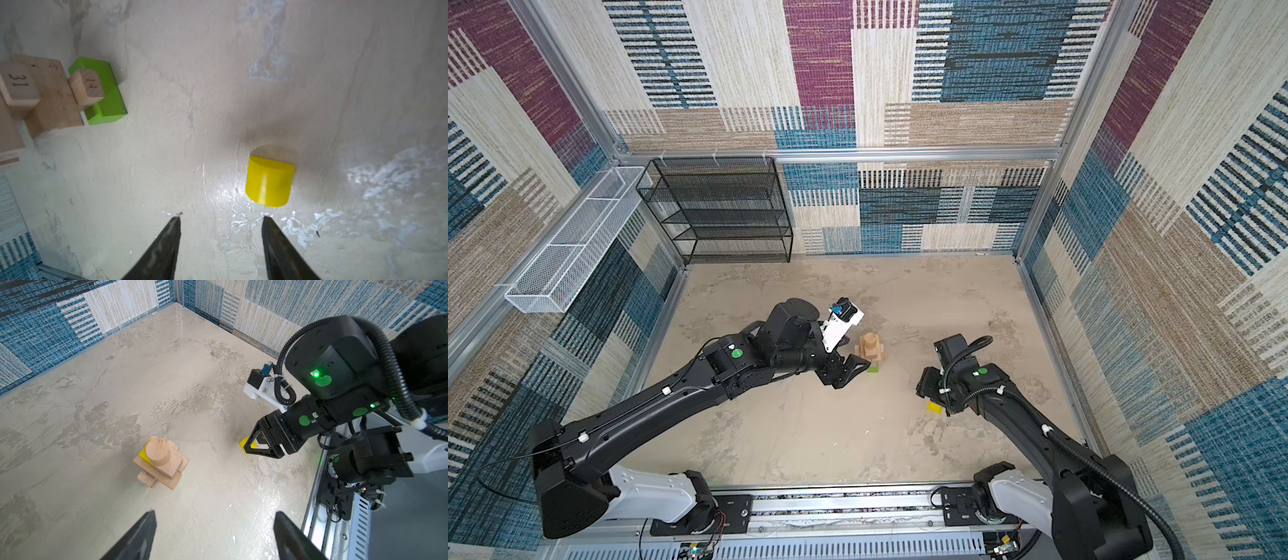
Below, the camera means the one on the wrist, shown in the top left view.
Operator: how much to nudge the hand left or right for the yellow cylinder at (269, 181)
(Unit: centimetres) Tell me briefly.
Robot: Estimate: 3.6 cm to the right.
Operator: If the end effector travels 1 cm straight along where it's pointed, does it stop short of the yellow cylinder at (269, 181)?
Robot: yep
